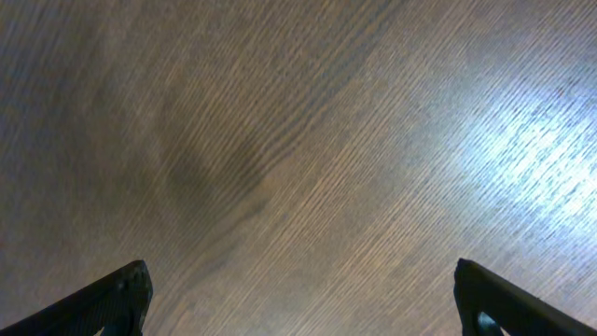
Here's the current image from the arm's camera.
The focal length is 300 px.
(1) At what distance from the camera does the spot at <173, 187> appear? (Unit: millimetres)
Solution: Somewhere near 206 mm.
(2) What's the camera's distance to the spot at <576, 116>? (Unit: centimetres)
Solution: Approximately 17.7 cm.
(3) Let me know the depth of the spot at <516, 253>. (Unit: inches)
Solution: Somewhere near 7.7 in.
